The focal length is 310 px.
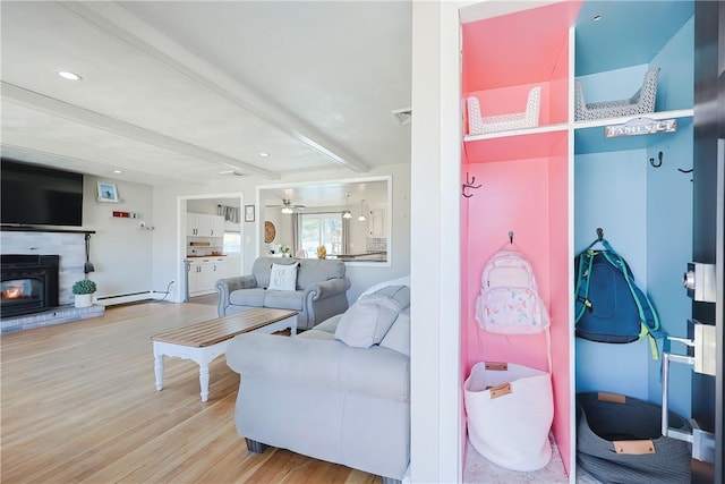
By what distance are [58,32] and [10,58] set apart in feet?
1.98

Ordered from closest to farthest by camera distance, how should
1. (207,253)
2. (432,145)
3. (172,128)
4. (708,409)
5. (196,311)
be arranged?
(708,409) < (432,145) < (172,128) < (196,311) < (207,253)

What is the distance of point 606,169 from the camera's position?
1.67 m

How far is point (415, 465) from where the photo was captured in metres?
1.24

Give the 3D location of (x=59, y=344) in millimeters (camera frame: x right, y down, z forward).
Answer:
(-3547, 1194, 3684)

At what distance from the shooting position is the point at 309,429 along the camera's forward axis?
157 cm

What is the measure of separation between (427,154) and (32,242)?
20.9 ft

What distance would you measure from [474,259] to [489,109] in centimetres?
89

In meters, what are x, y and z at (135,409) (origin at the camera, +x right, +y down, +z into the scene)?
(-1.60, 1.18, 2.21)

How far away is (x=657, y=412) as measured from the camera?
150 centimetres

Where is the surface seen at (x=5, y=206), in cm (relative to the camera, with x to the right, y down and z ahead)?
(-496, -49, 437)

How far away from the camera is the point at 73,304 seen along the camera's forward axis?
17.1ft

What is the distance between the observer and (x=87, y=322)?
471 centimetres

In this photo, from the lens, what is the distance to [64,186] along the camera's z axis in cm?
505

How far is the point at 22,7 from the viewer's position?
1.61m

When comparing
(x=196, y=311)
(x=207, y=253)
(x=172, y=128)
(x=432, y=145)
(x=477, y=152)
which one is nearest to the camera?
(x=432, y=145)

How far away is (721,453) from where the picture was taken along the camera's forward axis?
2.10 ft

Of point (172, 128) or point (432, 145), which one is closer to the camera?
point (432, 145)

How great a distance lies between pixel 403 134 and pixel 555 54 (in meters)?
2.15

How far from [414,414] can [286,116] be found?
271 centimetres

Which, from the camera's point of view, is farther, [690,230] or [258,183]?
[258,183]

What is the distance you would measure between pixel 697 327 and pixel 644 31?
52.3 inches
